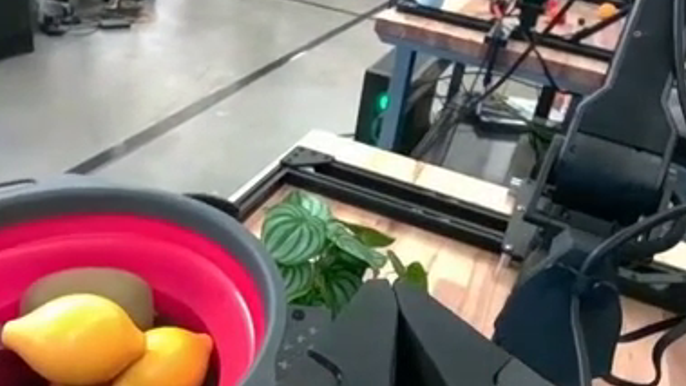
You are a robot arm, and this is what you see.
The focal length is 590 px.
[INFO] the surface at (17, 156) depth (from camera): 2.39 metres
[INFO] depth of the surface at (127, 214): 0.35 metres
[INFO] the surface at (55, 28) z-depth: 3.70 metres
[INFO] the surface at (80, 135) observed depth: 2.63 metres
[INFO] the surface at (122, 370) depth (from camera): 0.28 metres
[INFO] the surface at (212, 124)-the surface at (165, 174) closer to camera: The surface at (165, 174)
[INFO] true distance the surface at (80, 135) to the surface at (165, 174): 0.51 metres
